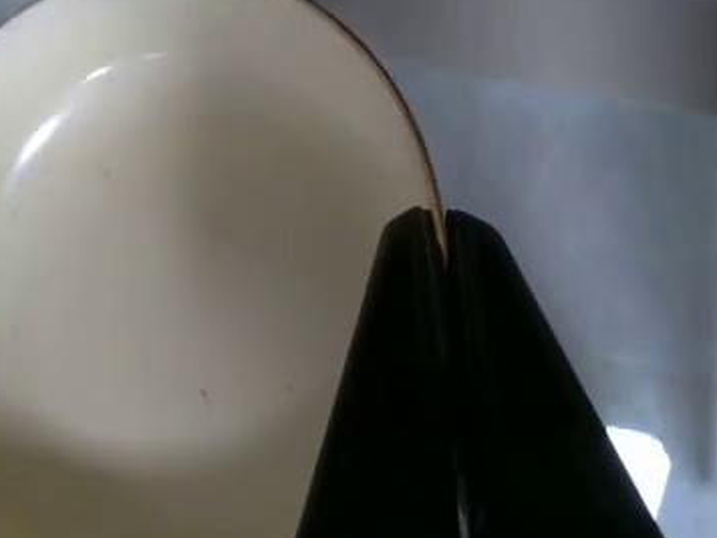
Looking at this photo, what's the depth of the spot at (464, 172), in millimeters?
About 673 mm
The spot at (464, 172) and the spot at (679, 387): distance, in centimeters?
About 31.2 cm
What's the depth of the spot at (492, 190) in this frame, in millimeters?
About 670 mm
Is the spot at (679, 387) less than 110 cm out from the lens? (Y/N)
Y
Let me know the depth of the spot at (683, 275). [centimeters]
About 64.3 cm
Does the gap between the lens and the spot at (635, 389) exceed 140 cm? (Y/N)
N
